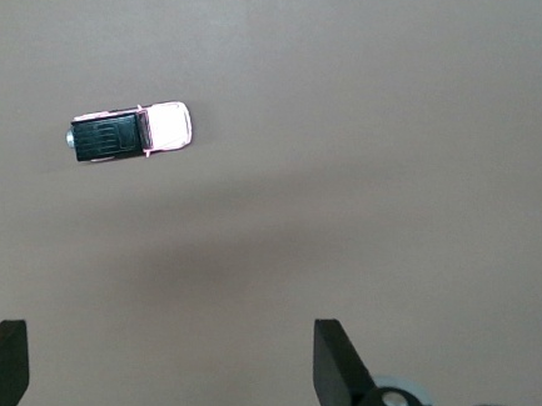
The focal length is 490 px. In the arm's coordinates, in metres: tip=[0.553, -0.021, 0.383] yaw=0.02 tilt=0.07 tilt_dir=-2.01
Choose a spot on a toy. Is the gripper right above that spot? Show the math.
Toy: at (130, 133)
Going straight down, the gripper lands at: (204, 150)
Error right in the image ≈ -0.074 m
Error up in the image ≈ 0.026 m
Image right, in the arm's axes = (cos(yaw), sin(yaw)) = (cos(0.02), sin(0.02)) = (1.000, 0.020)
Image up, in the arm's axes = (-sin(yaw), cos(yaw)) = (-0.020, 1.000)
Move = error right × image right + error up × image up = -0.074 × (1.000, 0.020) + 0.026 × (-0.020, 1.000) = (-0.075, 0.025) m
Goal = tip + move = (0.553, -0.021) + (-0.075, 0.025) = (0.478, 0.004) m
Distance to move = √((-0.075)² + 0.025²) = 0.079 m
Lined up (within 0.02 m)? 0.079 ≥ 0.02, so no
